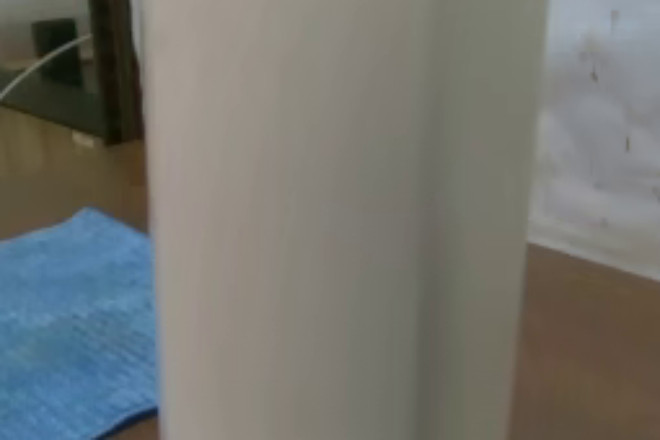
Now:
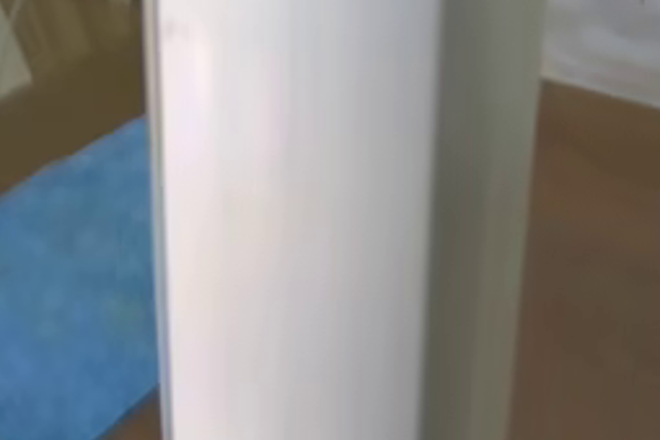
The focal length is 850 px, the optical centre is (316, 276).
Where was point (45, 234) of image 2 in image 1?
out of view
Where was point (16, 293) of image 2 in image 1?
out of view
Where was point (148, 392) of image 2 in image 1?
out of view
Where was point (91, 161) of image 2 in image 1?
out of view
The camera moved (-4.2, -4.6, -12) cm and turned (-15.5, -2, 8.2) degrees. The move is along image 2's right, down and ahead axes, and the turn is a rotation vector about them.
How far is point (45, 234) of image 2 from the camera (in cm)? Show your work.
In image 1: out of view, so can't triangulate
Depth by eye ≈ 65.0 cm
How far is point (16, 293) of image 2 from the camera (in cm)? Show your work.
In image 1: out of view, so can't triangulate
Depth by eye ≈ 59.8 cm
